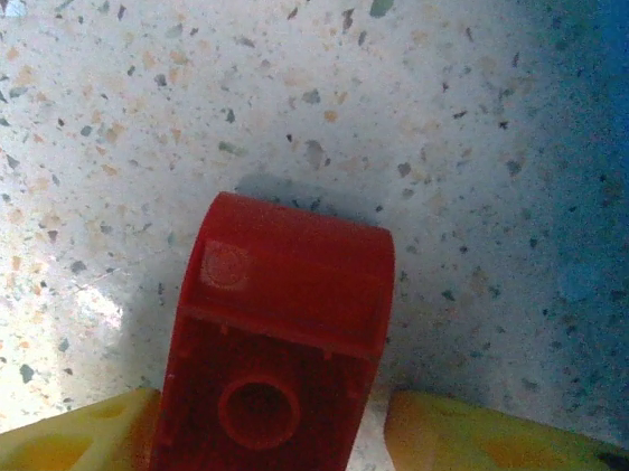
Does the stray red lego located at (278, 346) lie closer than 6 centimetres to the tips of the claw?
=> yep
